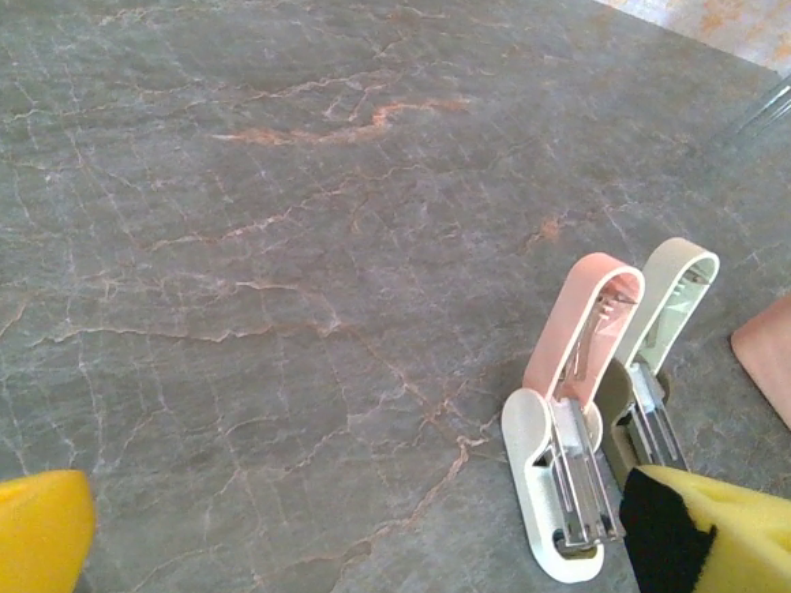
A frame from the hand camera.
the salmon-pink tray at <771, 352> offset left or right = right by 22 centimeters
the beige stapler at <662, 325> horizontal offset from tool tip = right by 13 centimeters
the pink-and-white stapler at <573, 420> left-right relation to gripper = right
